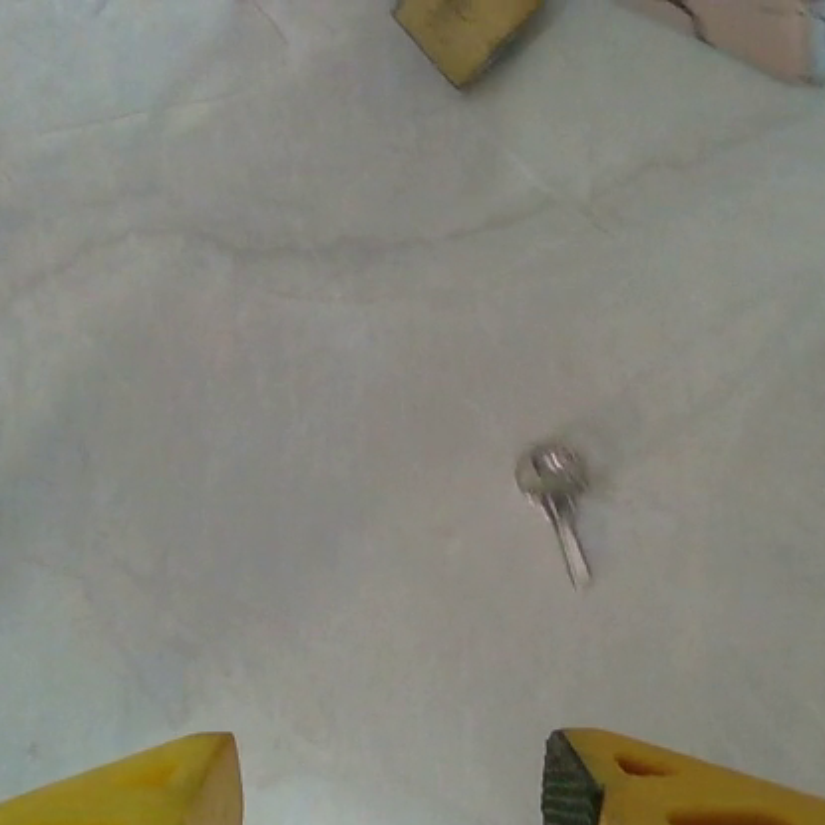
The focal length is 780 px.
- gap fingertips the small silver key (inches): 4.2
